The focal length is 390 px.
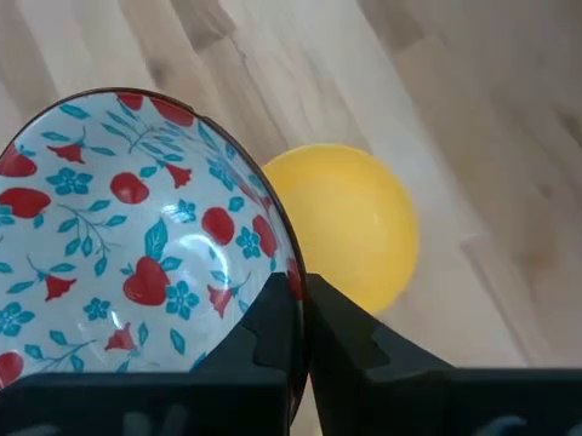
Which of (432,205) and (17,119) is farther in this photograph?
(17,119)

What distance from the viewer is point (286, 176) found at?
0.283 m

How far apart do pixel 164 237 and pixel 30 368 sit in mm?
67

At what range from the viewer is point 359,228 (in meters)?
0.295

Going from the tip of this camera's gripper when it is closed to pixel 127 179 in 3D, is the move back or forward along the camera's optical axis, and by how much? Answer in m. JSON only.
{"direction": "forward", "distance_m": 0.030}

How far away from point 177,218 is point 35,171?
5.1 cm

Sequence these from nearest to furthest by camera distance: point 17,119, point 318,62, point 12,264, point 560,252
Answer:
point 12,264
point 560,252
point 318,62
point 17,119

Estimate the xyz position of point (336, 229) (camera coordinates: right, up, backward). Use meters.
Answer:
(0.033, -0.009, -0.298)

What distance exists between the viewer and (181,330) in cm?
15.4

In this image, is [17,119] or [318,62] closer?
[318,62]

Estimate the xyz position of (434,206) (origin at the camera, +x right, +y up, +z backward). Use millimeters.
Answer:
(103, 8, -293)

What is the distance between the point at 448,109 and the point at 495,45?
0.055m

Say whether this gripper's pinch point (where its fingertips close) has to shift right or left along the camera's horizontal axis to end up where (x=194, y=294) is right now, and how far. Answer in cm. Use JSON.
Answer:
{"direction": "left", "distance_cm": 4.0}

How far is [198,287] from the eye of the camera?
0.153 metres

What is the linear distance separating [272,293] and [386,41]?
27.2 cm

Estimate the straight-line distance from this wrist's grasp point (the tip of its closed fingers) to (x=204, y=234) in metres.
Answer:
0.054

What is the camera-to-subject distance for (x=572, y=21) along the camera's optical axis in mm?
287

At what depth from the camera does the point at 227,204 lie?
0.455ft

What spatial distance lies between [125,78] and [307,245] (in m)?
0.216

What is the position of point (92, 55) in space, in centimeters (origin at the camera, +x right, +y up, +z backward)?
(-17.9, 14.7, -34.1)

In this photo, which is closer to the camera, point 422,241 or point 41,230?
point 41,230

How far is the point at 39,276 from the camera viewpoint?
14.0cm

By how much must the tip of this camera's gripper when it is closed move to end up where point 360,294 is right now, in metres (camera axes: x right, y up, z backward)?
(0.046, -0.034, -0.169)

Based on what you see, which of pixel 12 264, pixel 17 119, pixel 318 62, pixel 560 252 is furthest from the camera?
pixel 17 119

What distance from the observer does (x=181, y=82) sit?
0.327 metres

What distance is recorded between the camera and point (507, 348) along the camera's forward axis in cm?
28.1

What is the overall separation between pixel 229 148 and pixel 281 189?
0.192 meters
